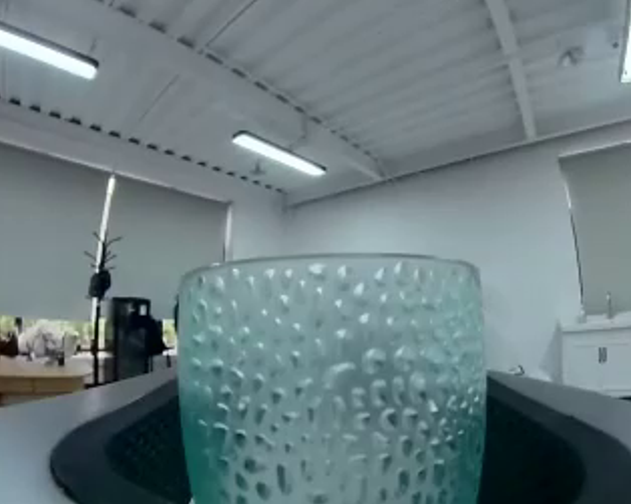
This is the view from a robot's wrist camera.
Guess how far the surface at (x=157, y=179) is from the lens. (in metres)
3.50 meters, roughly.
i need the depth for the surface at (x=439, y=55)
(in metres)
Close to 1.86 meters.
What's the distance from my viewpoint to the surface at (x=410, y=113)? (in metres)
The camera is 2.62 meters from the surface at (x=410, y=113).
